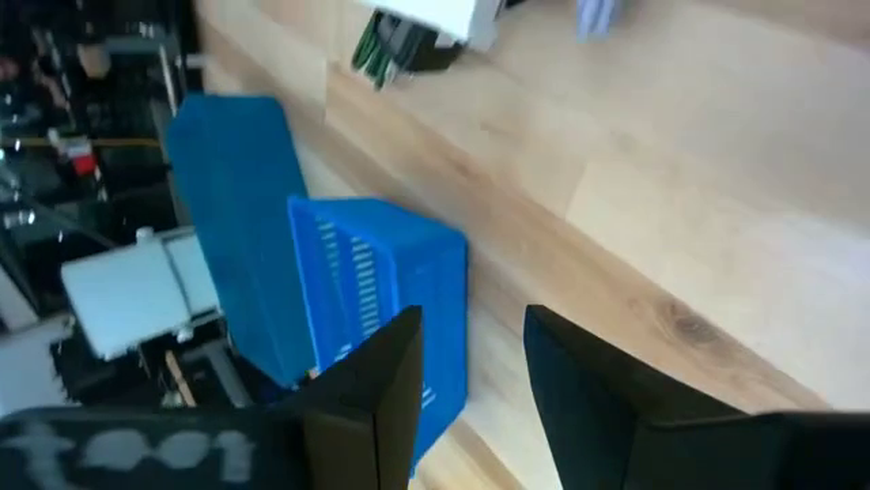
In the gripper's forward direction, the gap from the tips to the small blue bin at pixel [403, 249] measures 94 mm.
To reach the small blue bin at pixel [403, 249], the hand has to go left.
